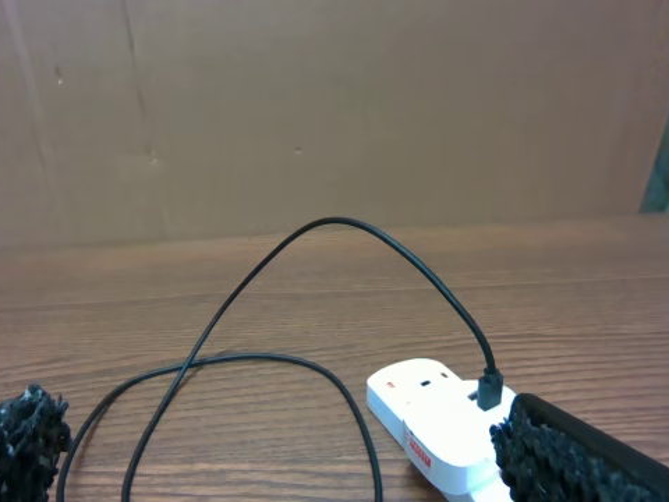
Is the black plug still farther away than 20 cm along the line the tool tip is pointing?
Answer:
nope
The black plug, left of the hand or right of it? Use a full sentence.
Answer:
Compared with the jaws, the black plug is off to the right.
